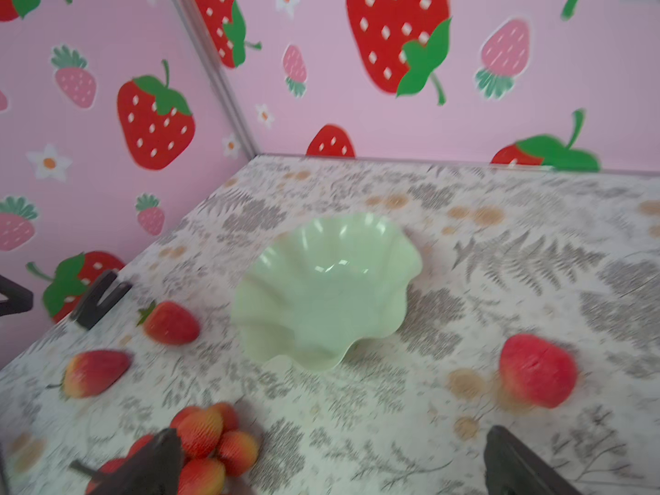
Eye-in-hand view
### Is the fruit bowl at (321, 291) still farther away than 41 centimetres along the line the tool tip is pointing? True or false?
False

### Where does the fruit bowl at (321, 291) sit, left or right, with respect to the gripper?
left

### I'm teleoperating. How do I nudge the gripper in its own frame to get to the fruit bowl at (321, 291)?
Left: 1.2 centimetres, down: 13.2 centimetres and forward: 30.7 centimetres

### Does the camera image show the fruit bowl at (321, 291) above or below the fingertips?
Above

